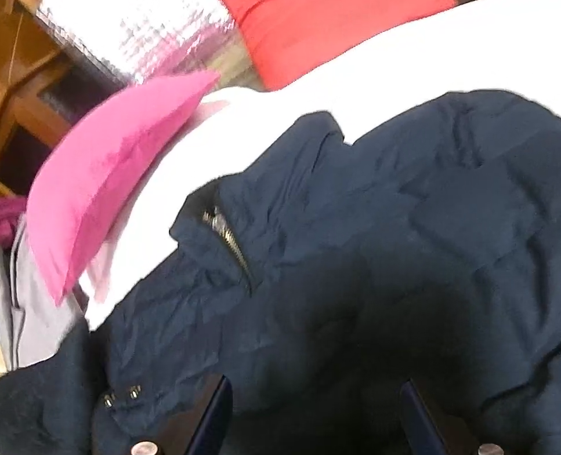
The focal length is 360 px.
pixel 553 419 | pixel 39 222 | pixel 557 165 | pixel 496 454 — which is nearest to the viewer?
pixel 496 454

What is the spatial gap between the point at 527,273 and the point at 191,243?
0.856ft

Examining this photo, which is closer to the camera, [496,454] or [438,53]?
[496,454]

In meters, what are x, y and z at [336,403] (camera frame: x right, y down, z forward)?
(0.027, 0.086, 0.157)

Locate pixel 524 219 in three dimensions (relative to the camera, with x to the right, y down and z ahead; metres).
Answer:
(0.118, -0.009, 0.145)

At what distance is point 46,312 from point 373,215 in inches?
24.63

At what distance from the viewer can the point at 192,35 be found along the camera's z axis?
0.77 meters

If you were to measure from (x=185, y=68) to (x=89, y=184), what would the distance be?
0.52m

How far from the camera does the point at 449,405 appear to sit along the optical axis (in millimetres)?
121

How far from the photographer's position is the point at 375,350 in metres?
0.16

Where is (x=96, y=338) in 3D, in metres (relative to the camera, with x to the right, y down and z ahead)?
(-0.230, 0.126, 0.382)

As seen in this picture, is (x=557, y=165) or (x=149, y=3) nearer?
(x=557, y=165)

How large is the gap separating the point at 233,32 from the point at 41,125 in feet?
1.69

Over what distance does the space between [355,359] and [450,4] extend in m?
0.58

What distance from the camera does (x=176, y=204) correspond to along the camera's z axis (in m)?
0.48

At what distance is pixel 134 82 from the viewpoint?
2.761ft

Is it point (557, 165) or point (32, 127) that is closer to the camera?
point (557, 165)

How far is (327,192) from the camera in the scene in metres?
0.25

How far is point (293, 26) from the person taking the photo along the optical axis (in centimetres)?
56.7

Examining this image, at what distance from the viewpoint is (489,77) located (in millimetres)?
269

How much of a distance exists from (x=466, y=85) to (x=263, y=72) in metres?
0.41

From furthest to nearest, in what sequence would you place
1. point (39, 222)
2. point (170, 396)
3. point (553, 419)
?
point (39, 222) → point (170, 396) → point (553, 419)

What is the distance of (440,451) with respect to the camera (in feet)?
0.22
